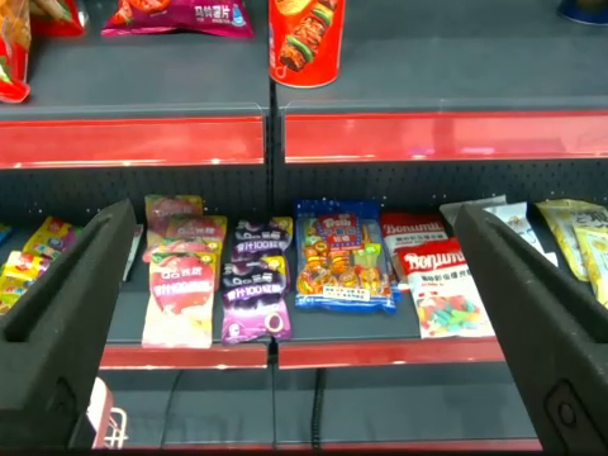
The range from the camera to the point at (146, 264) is 0.723 m.
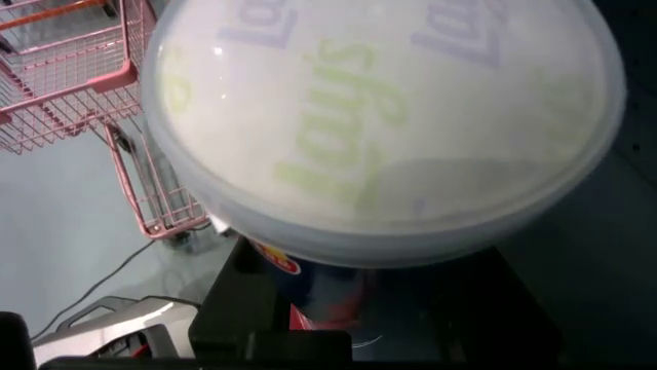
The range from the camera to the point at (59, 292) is 1.114 m.
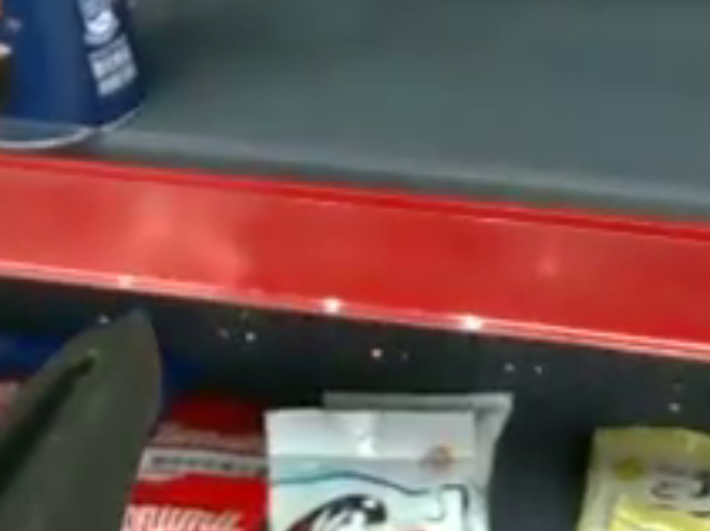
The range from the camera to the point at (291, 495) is 0.724 m.
